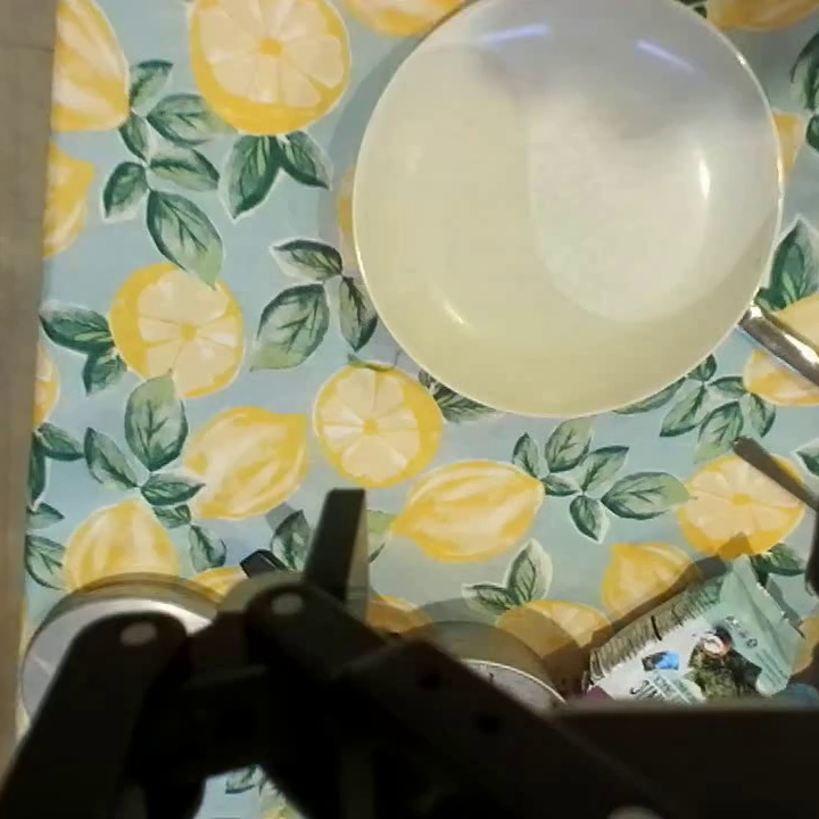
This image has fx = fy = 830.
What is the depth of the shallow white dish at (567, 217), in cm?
41.9
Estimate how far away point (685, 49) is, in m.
0.404
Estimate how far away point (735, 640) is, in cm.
50.7
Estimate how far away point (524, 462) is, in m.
0.503
